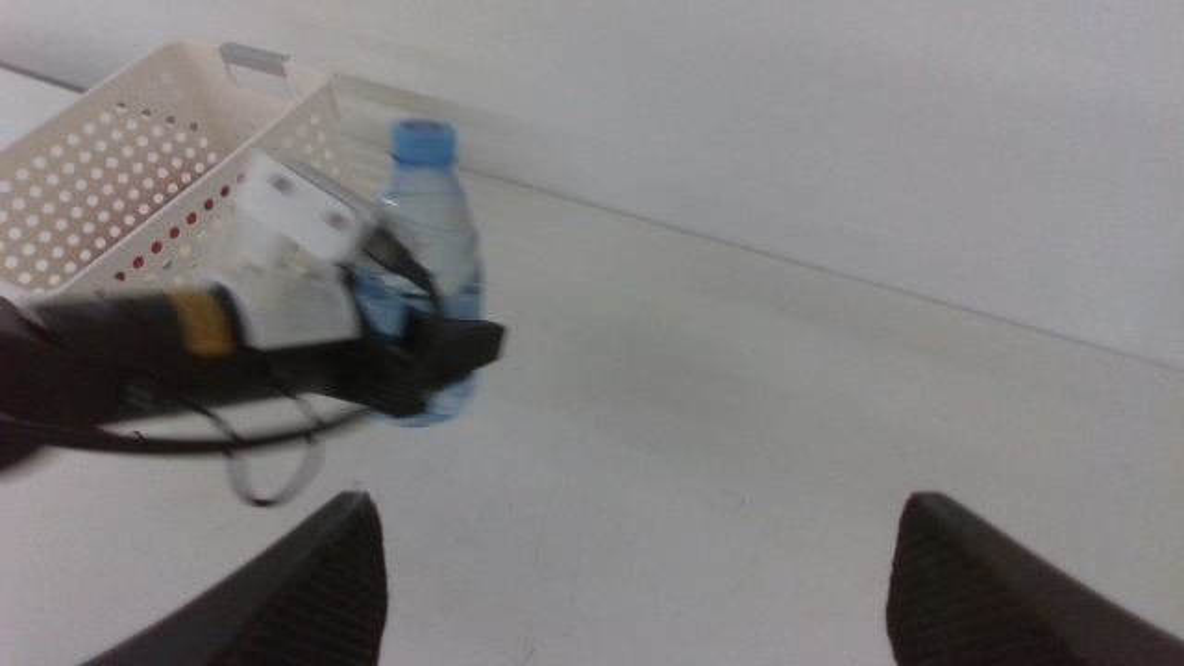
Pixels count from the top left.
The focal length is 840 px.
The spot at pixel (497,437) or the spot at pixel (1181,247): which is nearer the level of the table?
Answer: It's the spot at pixel (497,437).
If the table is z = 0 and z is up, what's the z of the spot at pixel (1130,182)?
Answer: It's 138 mm up.
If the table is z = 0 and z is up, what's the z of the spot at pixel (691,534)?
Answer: It's 0 mm up.
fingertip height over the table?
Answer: I'd estimate 352 mm.
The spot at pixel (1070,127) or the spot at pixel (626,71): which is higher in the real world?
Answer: The spot at pixel (1070,127) is higher.
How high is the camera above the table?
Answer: The camera is at 461 mm.
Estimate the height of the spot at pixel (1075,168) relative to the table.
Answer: Its height is 138 mm.
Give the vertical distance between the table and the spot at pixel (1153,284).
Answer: It's 69 mm up.
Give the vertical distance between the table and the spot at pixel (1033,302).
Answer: It's 24 mm up.
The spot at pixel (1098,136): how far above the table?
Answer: It's 163 mm up.
